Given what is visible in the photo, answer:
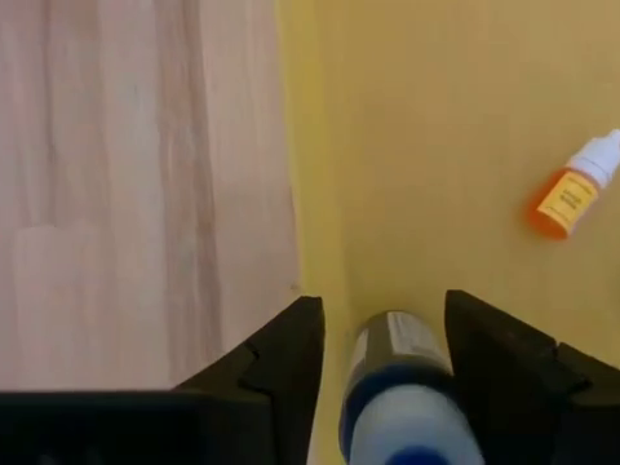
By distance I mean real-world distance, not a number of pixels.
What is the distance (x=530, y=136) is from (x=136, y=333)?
0.615 ft

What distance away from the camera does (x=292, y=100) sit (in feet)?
0.60

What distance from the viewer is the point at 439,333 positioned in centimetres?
16.9

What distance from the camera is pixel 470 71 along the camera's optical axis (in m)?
0.17

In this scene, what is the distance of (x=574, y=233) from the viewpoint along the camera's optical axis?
165 millimetres

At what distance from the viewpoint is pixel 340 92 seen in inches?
7.08

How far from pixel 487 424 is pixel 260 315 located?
115mm

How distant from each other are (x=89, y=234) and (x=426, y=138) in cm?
15.1

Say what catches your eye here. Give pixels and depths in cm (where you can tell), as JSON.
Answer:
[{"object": "blue-capped food coloring bottle", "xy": [398, 386]}, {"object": "orange food coloring bottle", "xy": [571, 194], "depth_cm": 15.4}]

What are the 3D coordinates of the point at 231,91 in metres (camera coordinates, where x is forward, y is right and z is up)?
(0.186, -0.033, 0.061)

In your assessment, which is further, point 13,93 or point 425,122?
point 13,93

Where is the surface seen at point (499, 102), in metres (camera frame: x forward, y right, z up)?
(0.171, 0.080, 0.055)

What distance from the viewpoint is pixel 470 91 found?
173mm

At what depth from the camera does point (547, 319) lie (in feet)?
0.54

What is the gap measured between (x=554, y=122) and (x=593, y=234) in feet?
0.16

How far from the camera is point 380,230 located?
0.17 metres

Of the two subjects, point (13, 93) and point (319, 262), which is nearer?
point (319, 262)
